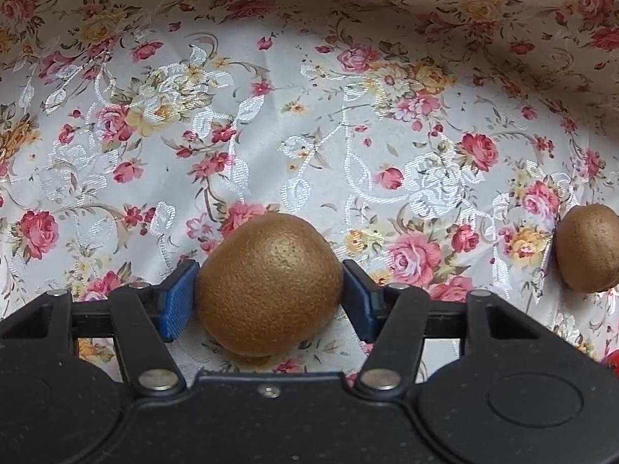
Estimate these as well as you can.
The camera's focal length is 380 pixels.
Looking at the picture, what's the actual width of the large brown kiwi at (269, 287)? Reply in plain English.
It's about 5.5 centimeters across.
Please tell me the depth of the floral cloth at (120, 56) as seen from the camera. Reply in plain English.
20.3 centimeters, roughly.
